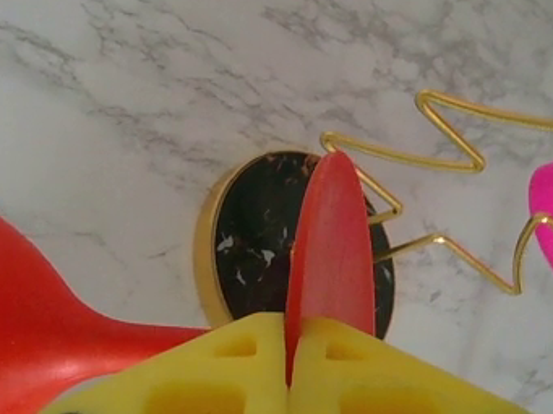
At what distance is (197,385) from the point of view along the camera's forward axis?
0.073m

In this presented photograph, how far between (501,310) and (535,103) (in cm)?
27.1

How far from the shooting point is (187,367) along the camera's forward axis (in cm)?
7.6

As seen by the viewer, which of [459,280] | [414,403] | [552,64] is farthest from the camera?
[552,64]

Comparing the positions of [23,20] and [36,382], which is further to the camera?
[23,20]

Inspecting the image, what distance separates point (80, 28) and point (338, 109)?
0.211m

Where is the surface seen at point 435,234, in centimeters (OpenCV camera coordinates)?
(13.1, 2.2, 52.4)

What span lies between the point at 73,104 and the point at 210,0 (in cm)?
14.3

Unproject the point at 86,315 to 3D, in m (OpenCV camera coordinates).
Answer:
(-0.039, 0.022, 0.134)

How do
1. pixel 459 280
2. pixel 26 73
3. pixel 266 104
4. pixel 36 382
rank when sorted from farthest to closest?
pixel 459 280 → pixel 266 104 → pixel 26 73 → pixel 36 382

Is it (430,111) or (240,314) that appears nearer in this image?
(240,314)

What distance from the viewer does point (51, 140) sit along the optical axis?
35.8 centimetres

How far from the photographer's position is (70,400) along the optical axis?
0.226 feet

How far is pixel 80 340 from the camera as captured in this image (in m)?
0.129

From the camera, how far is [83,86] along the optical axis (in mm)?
378

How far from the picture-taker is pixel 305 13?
51.4 centimetres

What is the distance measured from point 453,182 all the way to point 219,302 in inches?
11.21

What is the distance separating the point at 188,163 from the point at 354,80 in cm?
18.6

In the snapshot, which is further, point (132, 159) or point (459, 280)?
point (459, 280)

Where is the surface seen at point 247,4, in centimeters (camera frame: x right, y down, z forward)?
(-2.2, -15.6, 47.8)

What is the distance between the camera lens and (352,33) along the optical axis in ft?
1.785

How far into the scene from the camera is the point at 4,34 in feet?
1.173
